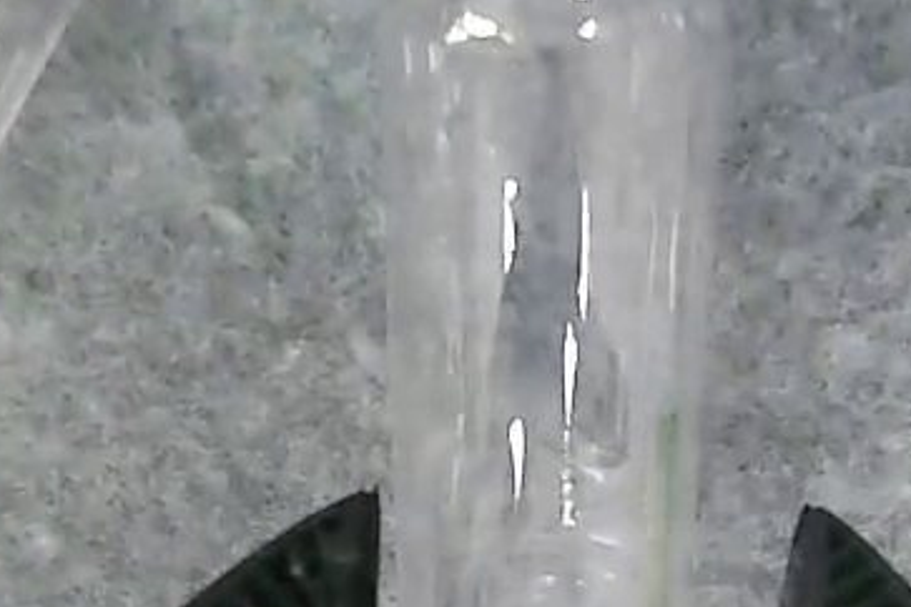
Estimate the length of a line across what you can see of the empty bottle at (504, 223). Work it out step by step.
True size ~ 4.8 cm
Endpoints: (387, 223), (713, 223)
Size in pixels = 713 - 387 = 326 px
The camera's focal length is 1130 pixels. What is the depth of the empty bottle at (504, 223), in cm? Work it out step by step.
Depth = focal length * true size / size in pixels = 1130 * 4.8 / 326 = 16.6 cm
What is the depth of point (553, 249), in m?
0.168
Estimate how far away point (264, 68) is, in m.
0.158
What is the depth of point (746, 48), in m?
0.159
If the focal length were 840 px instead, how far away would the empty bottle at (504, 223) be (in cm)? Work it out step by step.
Depth = focal length * true size / size in pixels = 840 * 4.8 / 326 = 12.4 cm
